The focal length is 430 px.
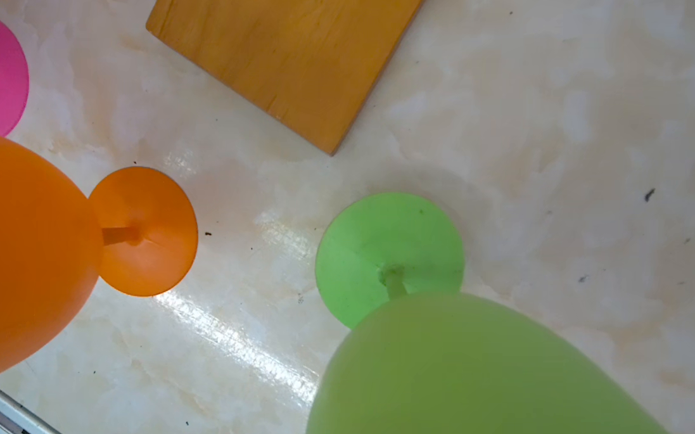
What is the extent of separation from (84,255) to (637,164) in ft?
0.880

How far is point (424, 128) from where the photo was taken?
9.71 inches

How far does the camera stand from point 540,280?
249 millimetres

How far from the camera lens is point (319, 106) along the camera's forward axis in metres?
0.226

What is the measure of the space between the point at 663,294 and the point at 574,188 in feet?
0.235

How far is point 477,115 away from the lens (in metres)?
0.246

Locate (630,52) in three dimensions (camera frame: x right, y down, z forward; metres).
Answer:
(0.141, -0.077, 0.245)

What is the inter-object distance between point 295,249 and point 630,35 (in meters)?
0.201

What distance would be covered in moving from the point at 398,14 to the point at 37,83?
0.216 m

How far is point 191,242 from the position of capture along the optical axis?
0.248m

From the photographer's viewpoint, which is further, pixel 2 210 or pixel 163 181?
pixel 163 181

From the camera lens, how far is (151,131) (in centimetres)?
24.8

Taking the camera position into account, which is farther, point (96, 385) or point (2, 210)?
point (96, 385)

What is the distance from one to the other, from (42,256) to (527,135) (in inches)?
9.14

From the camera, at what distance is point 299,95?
0.226 metres

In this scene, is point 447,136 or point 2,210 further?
point 447,136

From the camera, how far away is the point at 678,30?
24.4cm

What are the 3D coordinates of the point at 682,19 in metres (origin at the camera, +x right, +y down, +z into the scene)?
(0.164, -0.090, 0.244)

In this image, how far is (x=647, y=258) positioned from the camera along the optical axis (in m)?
0.248

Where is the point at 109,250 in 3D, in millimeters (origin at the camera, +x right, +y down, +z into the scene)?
(-149, 20, 248)

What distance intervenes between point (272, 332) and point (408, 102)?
0.146 meters
